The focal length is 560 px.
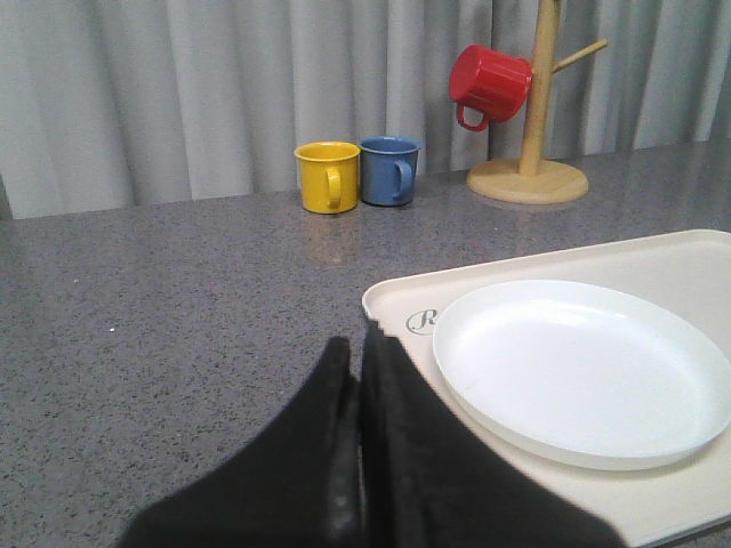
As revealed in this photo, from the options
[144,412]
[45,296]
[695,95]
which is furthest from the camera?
[695,95]

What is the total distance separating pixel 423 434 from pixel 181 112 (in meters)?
0.645

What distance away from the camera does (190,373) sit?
1.253 feet

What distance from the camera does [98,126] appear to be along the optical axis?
0.623 metres

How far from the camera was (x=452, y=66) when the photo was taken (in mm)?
735

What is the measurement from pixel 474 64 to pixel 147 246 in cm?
40.0

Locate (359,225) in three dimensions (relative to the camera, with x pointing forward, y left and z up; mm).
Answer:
(612, 8, 25)

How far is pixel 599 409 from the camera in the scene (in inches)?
13.35

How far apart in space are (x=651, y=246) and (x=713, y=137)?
49.2 centimetres

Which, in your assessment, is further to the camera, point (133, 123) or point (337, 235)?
point (133, 123)

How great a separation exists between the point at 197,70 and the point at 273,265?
260 millimetres

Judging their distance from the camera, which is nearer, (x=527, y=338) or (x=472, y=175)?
(x=527, y=338)

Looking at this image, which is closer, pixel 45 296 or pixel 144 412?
pixel 144 412

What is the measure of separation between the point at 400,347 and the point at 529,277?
0.401 meters

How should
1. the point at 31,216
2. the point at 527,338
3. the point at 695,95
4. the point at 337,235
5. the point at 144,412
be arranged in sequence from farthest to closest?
the point at 695,95
the point at 31,216
the point at 337,235
the point at 527,338
the point at 144,412

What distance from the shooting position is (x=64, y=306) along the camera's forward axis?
466 millimetres

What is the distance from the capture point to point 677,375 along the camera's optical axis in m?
0.363

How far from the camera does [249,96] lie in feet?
2.205

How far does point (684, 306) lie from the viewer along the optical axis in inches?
17.59

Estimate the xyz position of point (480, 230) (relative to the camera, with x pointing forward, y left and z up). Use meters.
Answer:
(0.597, -0.121, 0.020)

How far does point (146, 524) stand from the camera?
55 mm

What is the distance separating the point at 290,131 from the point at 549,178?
1.087ft

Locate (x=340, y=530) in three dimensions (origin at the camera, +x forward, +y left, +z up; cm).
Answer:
(6.1, 0.3, -3.1)
